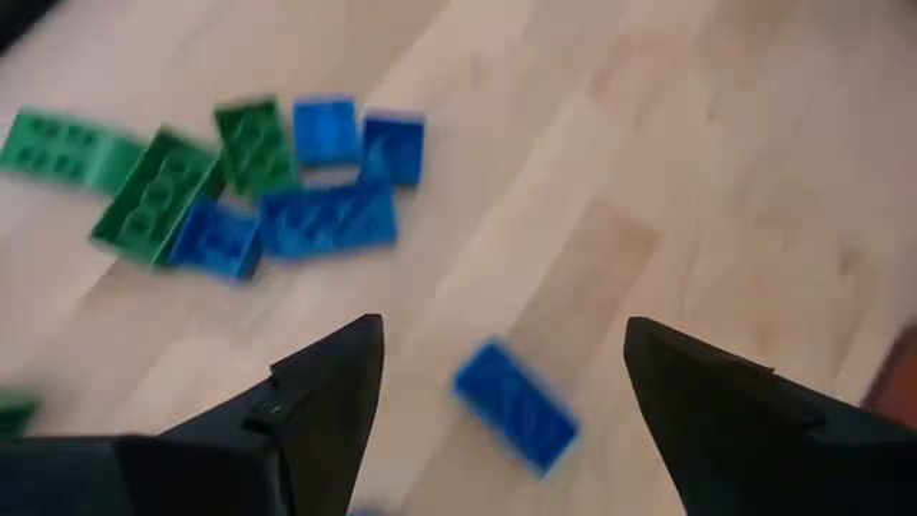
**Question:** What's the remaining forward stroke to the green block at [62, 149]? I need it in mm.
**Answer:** Approx. 125 mm

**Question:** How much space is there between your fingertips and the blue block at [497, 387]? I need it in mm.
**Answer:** Approx. 131 mm

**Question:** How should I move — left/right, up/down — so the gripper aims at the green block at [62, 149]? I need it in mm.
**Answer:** Left 199 mm, up 31 mm

